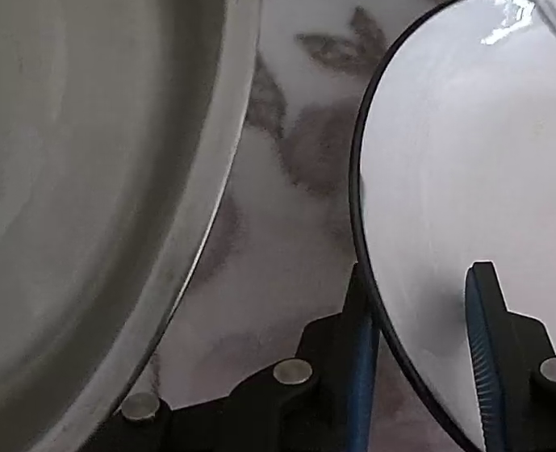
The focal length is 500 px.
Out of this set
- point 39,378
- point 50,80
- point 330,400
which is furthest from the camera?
point 50,80

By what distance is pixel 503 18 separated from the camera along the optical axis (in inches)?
5.68

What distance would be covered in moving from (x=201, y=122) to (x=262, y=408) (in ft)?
0.177

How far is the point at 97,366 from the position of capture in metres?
0.086

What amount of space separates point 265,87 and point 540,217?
0.332 feet

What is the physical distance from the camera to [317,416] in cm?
7.7

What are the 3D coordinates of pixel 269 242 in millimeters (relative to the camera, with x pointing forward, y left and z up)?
(152, 3, -5)

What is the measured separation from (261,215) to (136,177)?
0.043 metres

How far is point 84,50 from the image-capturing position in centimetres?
13.7

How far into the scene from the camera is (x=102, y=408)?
8.4 centimetres

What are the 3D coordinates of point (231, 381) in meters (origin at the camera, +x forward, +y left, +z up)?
(0.144, 0.016, -0.046)

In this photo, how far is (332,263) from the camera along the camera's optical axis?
0.150 metres

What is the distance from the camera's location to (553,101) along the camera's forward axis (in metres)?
0.150

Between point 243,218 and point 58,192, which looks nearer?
point 58,192

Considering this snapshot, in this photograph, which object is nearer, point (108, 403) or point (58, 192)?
point (108, 403)

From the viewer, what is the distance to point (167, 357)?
145mm

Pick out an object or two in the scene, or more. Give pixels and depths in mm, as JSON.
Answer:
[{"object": "white plate", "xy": [549, 177], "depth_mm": 146}]
